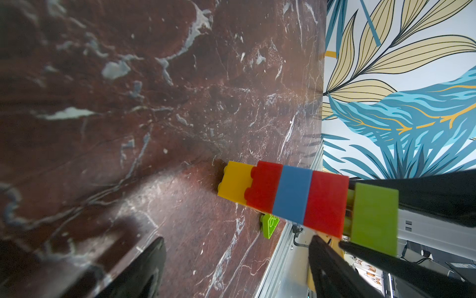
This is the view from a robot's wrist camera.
Operator: Cropping away the lower part of the picture bit by bit, which of the small yellow plastic brick at (237,180) or the marble is the last to remain?
Robot: the marble
Operator: If the photo were flipped upside down, which of the marble or the small yellow plastic brick at (237,180) would end up nearer the bottom edge?
Robot: the marble
Operator: If the arm was aimed at the marble but stopped at the red toy block at (324,215), on which side of its target did it miss, right or left?
Robot: right
Operator: Going straight to the marble from the small yellow plastic brick at (237,180), does the wrist move toward the image's left or right side?
Robot: left
Operator: If a robot mixed up left and right and fetched what it thought was the left one of the red toy block at (324,215) and the small yellow plastic brick at (237,180) in this image, which would it bring, the small yellow plastic brick at (237,180) or the red toy block at (324,215)?
Robot: the red toy block
